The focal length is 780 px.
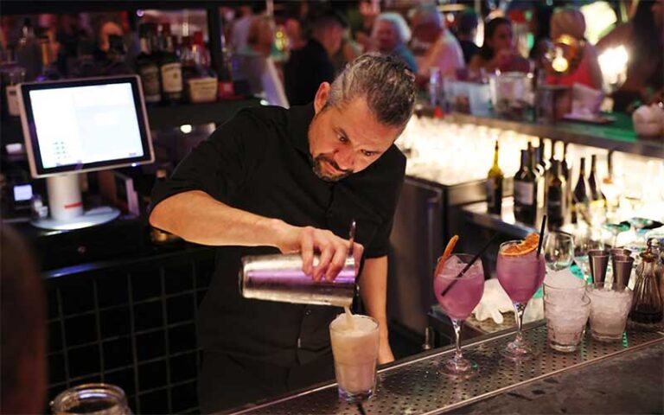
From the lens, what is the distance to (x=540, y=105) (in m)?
4.40

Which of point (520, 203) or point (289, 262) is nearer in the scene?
point (289, 262)

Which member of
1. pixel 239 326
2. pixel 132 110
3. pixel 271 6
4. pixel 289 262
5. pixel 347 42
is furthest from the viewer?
pixel 271 6

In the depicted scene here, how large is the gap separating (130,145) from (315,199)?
148cm

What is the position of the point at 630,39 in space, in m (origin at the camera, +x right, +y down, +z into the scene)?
(2.34, -1.32, 6.12)

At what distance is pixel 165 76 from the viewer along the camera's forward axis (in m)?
3.89

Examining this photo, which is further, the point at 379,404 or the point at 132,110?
the point at 132,110

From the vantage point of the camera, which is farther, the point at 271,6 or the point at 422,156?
the point at 271,6

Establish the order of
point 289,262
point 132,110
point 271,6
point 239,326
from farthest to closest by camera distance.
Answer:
1. point 271,6
2. point 132,110
3. point 239,326
4. point 289,262

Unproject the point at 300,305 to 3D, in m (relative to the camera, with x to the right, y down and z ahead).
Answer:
(-0.09, 0.28, 2.22)

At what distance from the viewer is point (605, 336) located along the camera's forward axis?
1802 millimetres

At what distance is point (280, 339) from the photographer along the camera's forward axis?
2.24 m

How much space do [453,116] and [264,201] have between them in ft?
9.74

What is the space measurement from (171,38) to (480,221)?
1886 mm

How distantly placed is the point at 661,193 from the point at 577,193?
3.19ft

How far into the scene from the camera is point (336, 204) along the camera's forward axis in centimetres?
226

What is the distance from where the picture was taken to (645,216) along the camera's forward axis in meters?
2.94

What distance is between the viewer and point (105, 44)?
5.39 metres

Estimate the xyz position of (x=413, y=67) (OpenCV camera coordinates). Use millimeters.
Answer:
(744, -1279, 7117)

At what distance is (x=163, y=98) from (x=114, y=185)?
512 millimetres

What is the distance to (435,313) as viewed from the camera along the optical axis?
260 centimetres

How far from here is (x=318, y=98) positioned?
2.13m

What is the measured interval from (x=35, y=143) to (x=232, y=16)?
31.7ft
